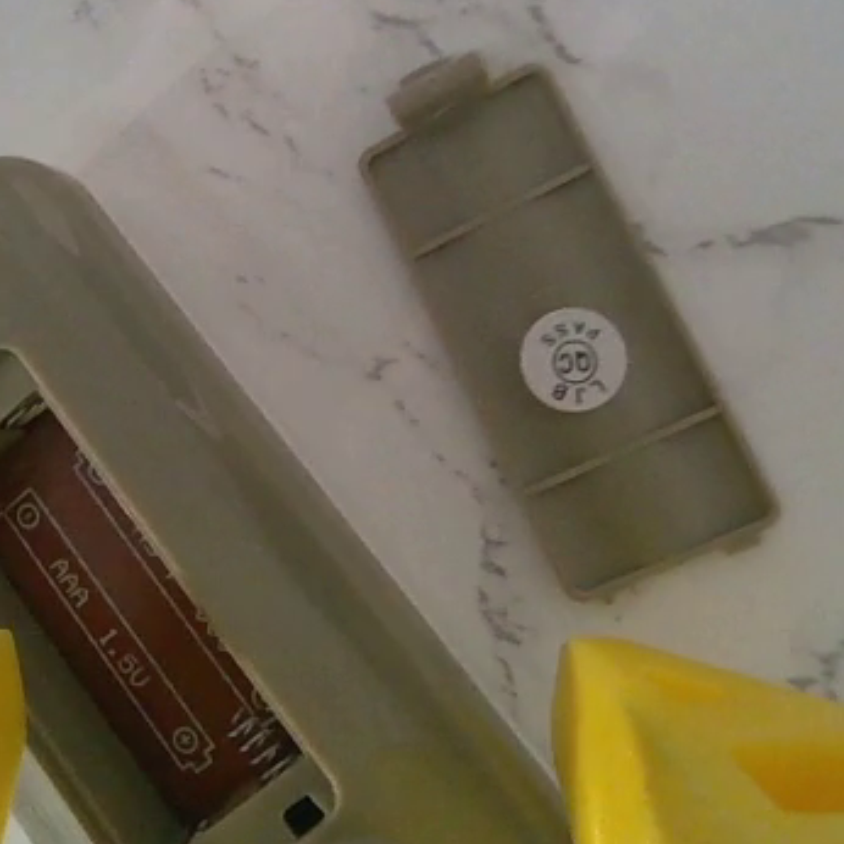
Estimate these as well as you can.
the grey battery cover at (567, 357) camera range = 10.5 cm.
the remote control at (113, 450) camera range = 9.6 cm.
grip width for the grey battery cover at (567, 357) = 2.3 cm.
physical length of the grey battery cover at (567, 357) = 6.2 cm.
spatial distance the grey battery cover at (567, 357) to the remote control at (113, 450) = 5.0 cm.
